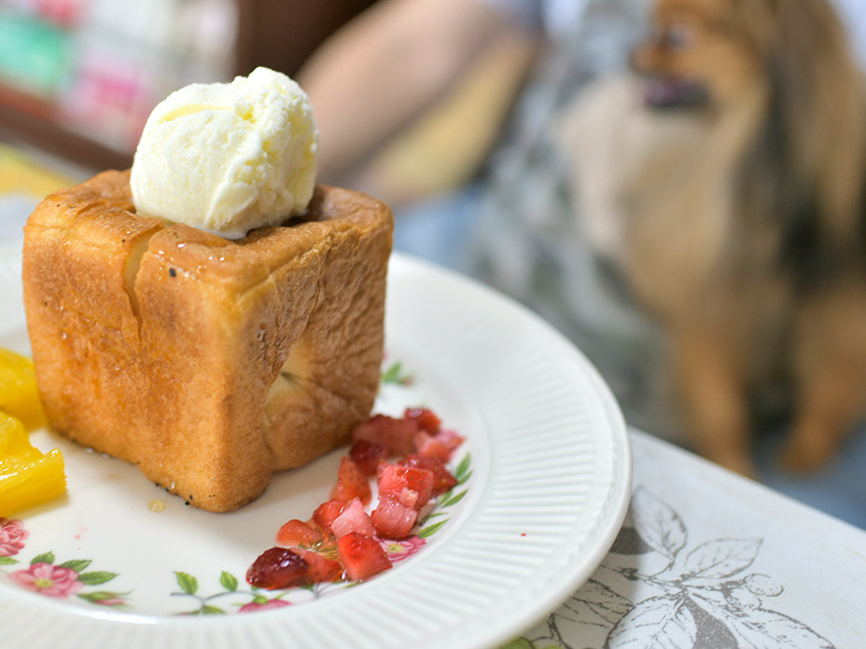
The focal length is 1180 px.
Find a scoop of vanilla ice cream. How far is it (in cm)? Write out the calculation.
Pixel: (229, 156)
Opposite edges: (131, 186), (315, 127)
Size in pixels = √((315 - 131)² + (186 - 127)²) = 193 px
Real size ≈ 6.5 cm
Distance = focal length × real size / size in pixels = 1180 × 6.5 / 193 = 39.7 cm
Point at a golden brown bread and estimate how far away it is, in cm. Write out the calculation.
Pixel: (206, 336)
Opposite edges: (27, 318), (378, 351)
Size in pixels = √((378 - 27)² + (351 - 318)²) = 353 px
Real size ≈ 11.9 cm
Distance = focal length × real size / size in pixels = 1180 × 11.9 / 353 = 39.8 cm
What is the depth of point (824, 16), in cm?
57.7
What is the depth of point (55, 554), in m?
0.367
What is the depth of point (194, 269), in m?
0.370
